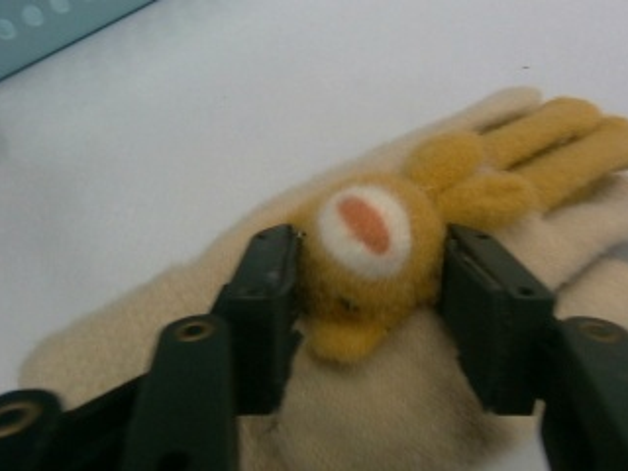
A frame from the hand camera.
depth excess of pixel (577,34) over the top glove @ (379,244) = 4.5in
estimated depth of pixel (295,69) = 8.5in
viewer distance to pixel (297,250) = 3.9in
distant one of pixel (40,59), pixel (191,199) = pixel (40,59)
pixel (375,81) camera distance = 8.1in
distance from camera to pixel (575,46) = 8.0in
